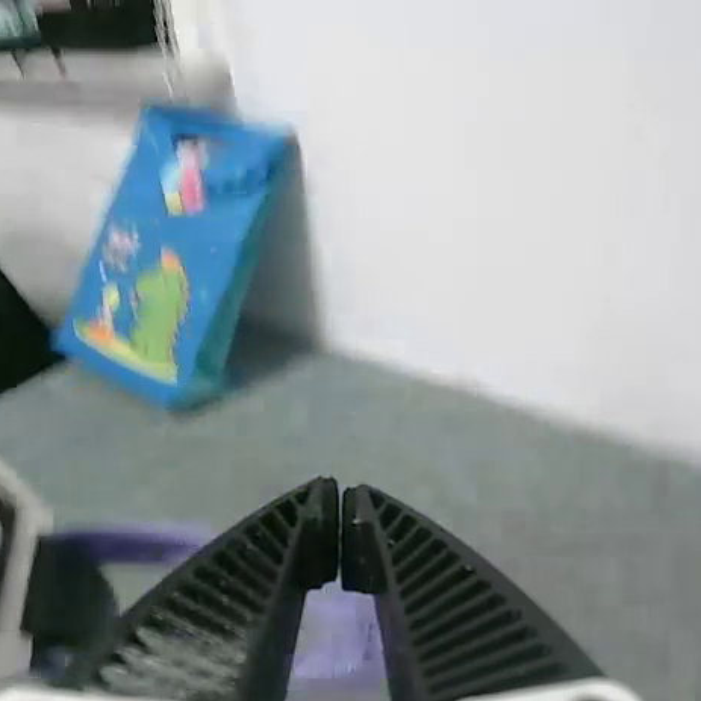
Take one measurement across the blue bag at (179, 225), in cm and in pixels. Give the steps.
Physical size ≈ 26.9 cm
Edge pixels: (131, 389), (213, 113)
Size in pixels = sqrt((213 - 131)^2 + (389 - 113)^2) = 288 px
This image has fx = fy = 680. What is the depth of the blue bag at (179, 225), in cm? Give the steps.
Depth = focal length * physical size / size in pixels = 680 * 26.9 / 288 = 63.5 cm
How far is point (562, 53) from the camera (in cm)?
43.1
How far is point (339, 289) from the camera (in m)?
0.642
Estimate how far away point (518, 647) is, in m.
0.085
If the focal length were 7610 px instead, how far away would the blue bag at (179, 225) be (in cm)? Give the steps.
Depth = focal length * physical size / size in pixels = 7610 * 26.9 / 288 = 710.8 cm
